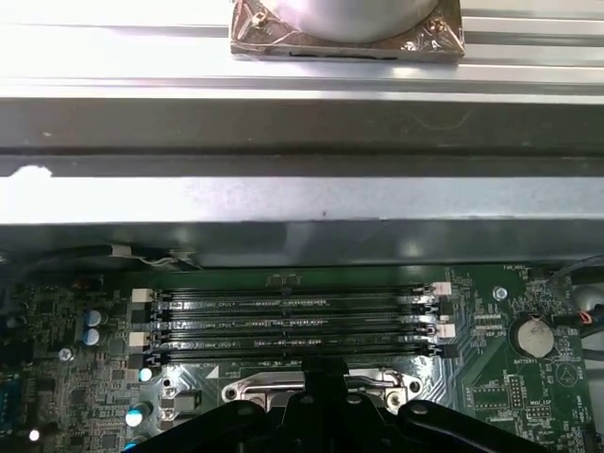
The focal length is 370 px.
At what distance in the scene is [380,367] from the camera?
19.5 cm

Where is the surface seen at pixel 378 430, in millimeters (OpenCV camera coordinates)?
(20, 53, 98)

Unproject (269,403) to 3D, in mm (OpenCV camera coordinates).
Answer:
(-16, 86, 184)

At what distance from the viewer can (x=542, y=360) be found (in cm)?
20.2

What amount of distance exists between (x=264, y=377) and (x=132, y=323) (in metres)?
0.072

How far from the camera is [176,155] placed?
5.5cm

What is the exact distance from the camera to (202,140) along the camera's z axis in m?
0.054

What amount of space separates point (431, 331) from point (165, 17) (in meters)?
0.261

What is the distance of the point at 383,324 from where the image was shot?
0.653 ft

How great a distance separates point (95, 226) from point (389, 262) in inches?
6.37

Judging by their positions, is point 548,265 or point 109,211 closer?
point 109,211

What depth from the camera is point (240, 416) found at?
104 mm

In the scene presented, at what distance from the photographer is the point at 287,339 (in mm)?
196

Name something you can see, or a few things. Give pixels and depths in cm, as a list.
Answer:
- case wall (302, 199): 5.5 cm

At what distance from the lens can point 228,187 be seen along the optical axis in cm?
5.5

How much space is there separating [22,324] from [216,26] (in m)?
0.215

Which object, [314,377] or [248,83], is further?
[248,83]

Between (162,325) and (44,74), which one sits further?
(44,74)
